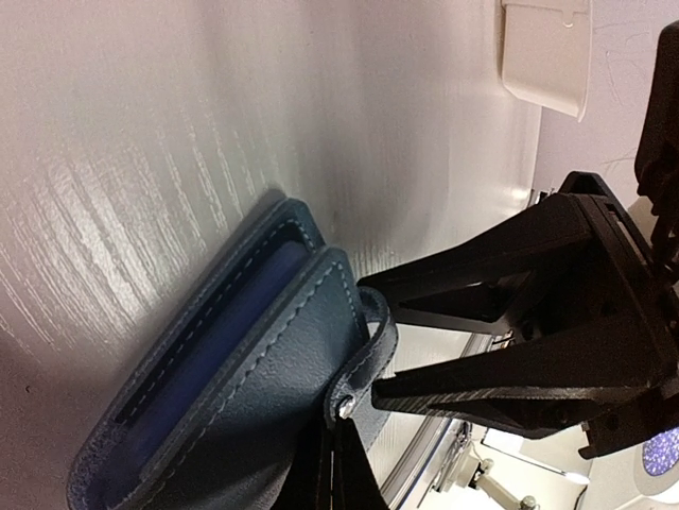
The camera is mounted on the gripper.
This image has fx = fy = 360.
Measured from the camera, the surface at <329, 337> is 8.0 cm away.
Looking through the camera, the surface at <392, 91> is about 10.3 cm away.
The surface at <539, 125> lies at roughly 51.3 cm from the camera.
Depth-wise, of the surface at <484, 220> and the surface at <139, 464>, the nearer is the surface at <139, 464>.
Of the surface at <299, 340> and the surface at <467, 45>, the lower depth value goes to the surface at <299, 340>.
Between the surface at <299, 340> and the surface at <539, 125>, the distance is 61.2 cm.
